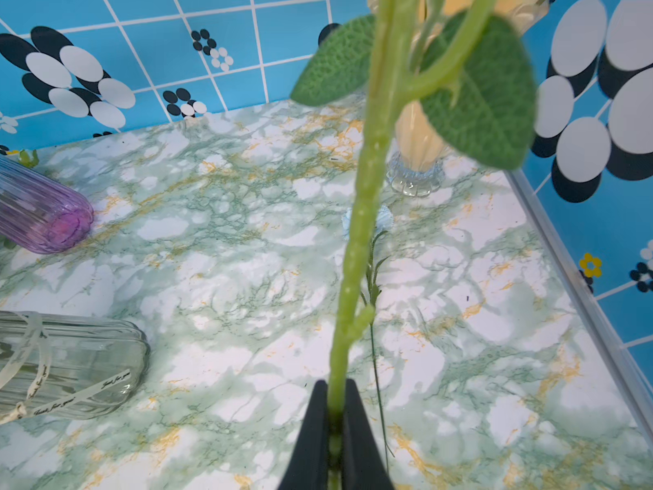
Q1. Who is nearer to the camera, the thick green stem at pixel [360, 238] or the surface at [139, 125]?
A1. the thick green stem at pixel [360, 238]

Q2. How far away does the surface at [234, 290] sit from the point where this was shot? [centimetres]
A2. roughly 38.7 centimetres

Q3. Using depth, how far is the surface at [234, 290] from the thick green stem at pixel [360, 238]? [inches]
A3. roughly 14.0 inches

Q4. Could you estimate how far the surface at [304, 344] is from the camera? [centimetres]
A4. roughly 34.7 centimetres

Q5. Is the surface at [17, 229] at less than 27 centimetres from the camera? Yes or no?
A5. no

